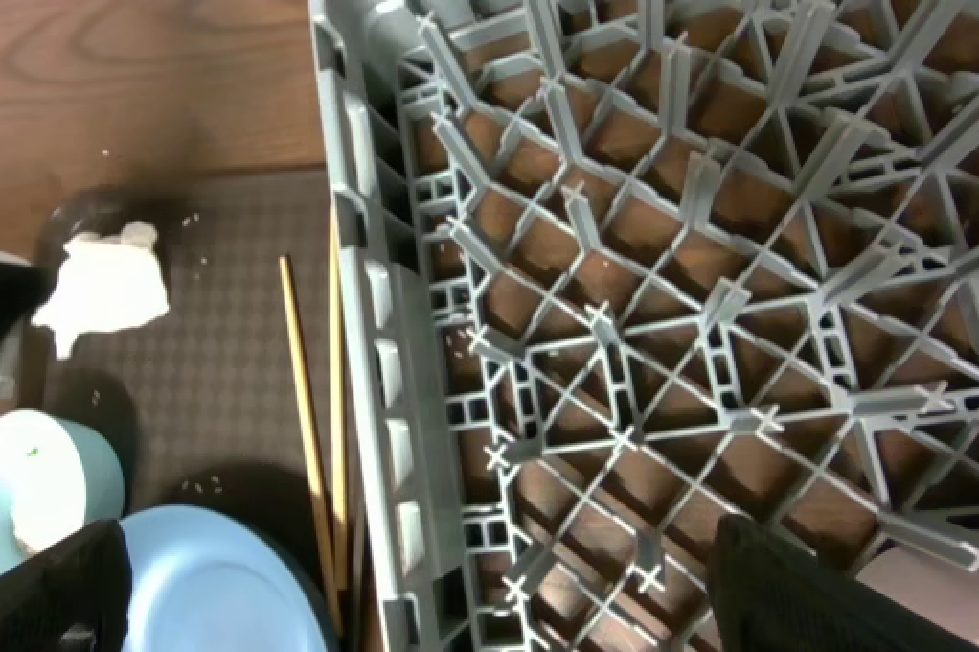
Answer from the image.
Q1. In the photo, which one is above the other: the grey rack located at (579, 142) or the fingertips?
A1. the grey rack located at (579, 142)

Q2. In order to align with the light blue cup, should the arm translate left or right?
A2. left

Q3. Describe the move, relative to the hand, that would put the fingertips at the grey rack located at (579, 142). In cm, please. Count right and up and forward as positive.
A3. [+8.0, +3.1, +26.9]

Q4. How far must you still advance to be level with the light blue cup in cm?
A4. 28.9

